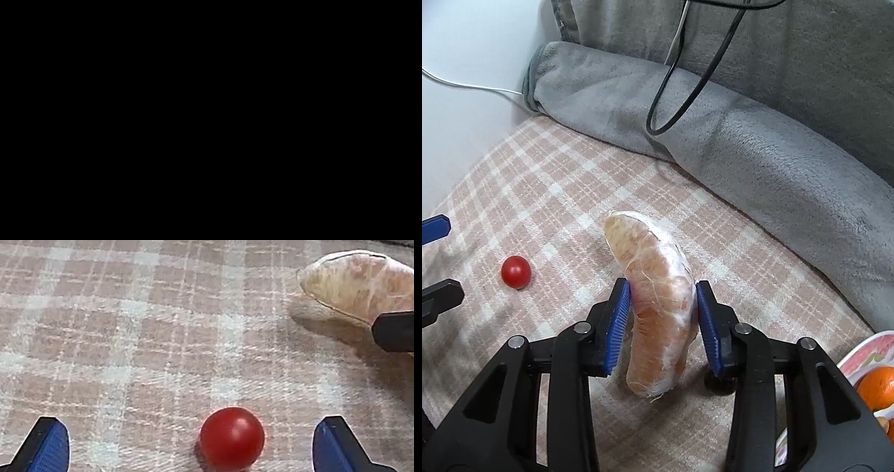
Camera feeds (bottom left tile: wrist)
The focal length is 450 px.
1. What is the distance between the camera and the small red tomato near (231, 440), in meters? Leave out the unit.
0.161
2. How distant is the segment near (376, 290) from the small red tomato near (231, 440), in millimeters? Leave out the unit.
103
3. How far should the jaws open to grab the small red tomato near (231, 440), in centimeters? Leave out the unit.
2.8
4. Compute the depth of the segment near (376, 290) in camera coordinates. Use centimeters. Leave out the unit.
20.4
